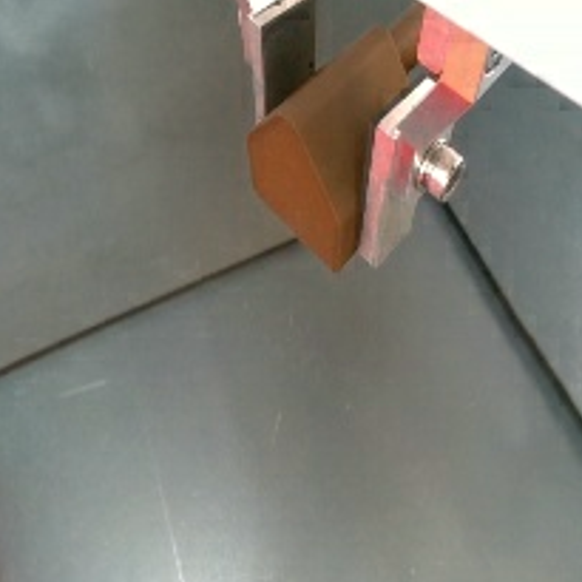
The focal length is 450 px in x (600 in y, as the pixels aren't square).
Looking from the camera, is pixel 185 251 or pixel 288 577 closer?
pixel 288 577

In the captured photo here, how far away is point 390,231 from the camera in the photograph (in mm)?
124

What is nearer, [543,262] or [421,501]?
[421,501]

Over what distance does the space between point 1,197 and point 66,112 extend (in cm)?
5.3

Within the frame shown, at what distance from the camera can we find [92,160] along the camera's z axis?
273mm

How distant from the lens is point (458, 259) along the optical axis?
0.335 m

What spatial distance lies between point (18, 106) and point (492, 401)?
32.2 centimetres

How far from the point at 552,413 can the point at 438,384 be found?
0.075 meters

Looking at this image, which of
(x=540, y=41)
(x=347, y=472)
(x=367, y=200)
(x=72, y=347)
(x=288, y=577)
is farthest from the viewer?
(x=72, y=347)

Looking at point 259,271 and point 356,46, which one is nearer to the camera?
point 356,46

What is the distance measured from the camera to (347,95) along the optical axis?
0.126 m

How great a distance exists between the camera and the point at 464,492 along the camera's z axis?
26.6cm

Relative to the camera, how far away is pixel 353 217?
128 mm

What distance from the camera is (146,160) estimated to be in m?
0.283

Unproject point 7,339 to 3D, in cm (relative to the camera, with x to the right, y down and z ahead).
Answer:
(-17.6, 2.2, 27.8)

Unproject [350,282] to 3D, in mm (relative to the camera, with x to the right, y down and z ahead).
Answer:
(43, -5, 323)

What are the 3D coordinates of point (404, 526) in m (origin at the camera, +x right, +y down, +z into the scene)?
(0.066, 0.102, 0.257)

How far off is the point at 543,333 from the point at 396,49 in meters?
0.225

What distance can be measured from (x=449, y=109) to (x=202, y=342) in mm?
226

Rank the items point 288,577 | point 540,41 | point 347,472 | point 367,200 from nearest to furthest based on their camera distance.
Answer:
point 540,41, point 367,200, point 288,577, point 347,472

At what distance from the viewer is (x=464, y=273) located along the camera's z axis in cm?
33.0

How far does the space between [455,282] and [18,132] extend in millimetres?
296

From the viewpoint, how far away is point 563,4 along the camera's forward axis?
2.44 inches
